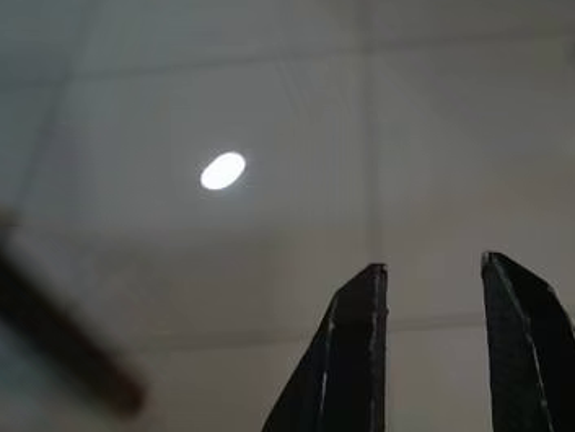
| the spot at (528,302) z-depth (millimeters) | 87 |
| the spot at (528,302)–the spot at (499,330) distance (millimeters) | 8 |
| deeper of the spot at (499,330) and the spot at (160,310) | spot at (160,310) |
